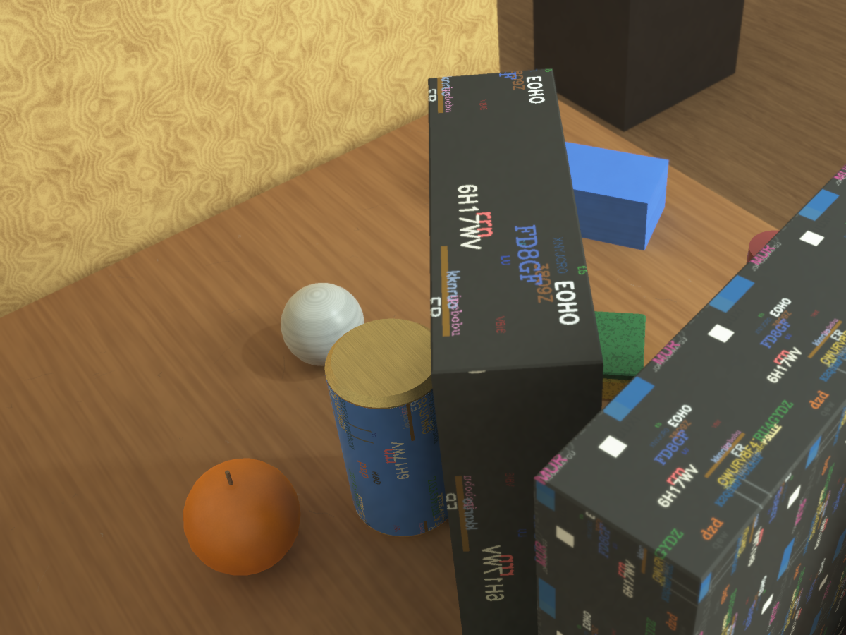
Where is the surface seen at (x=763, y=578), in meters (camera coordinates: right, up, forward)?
(0.102, -0.078, 0.317)

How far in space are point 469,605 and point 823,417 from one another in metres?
0.20

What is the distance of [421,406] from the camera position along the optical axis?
55.1cm

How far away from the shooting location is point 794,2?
2898 millimetres

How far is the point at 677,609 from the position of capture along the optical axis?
278mm

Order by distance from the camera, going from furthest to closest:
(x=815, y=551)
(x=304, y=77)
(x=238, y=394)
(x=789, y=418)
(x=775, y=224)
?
(x=775, y=224) → (x=304, y=77) → (x=238, y=394) → (x=815, y=551) → (x=789, y=418)

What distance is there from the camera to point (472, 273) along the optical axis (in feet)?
1.25

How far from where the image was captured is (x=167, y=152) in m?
0.86

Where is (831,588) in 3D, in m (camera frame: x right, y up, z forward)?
(0.165, -0.109, 0.429)

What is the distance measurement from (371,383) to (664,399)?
263 mm

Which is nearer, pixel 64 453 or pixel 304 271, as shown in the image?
pixel 64 453

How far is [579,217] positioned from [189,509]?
371mm

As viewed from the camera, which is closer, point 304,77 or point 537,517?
point 537,517

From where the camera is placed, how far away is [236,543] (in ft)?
1.90

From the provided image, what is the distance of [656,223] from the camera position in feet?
2.67

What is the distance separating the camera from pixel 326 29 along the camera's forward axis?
886mm

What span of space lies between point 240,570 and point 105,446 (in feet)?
0.54
